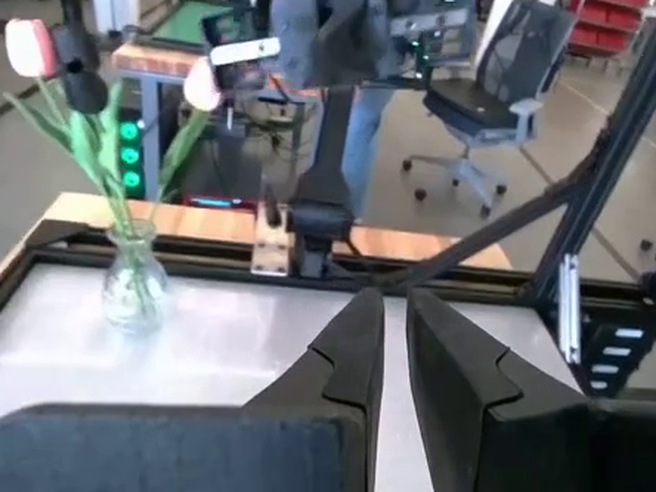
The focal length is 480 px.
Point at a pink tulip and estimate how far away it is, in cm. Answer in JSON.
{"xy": [31, 53], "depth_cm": 40.2}
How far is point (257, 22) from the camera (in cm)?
32.9
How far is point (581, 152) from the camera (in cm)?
405.7
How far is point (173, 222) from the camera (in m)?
0.754
